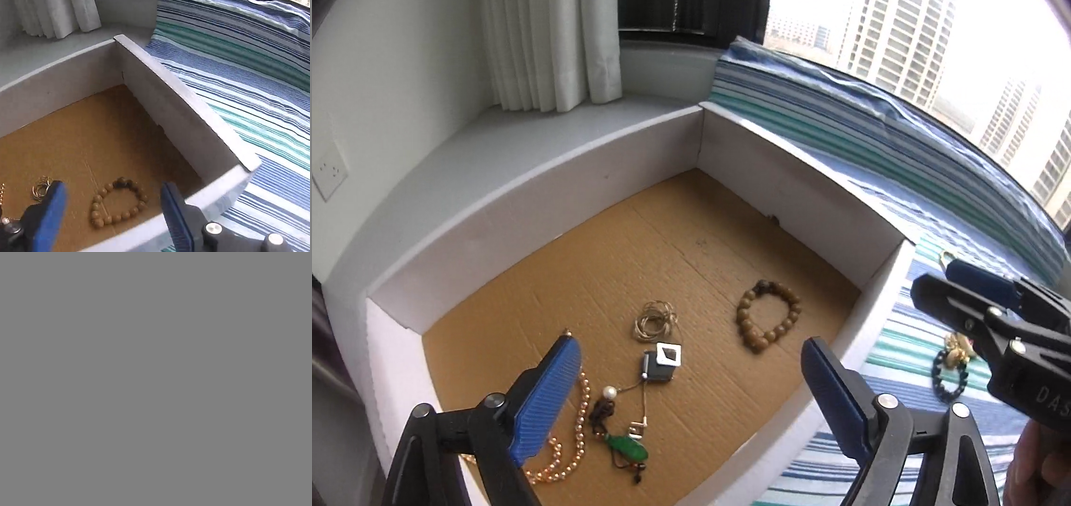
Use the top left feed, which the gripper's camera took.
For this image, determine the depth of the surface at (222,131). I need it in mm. Estimated at 219 mm.
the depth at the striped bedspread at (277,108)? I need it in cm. The depth is 37.3 cm.
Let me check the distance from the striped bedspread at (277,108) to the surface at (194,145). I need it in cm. roughly 21.9 cm
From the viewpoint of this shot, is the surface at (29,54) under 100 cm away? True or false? True.
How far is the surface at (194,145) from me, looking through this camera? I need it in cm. I'd estimate 27.2 cm.
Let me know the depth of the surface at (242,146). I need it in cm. I'd say 20.4 cm.
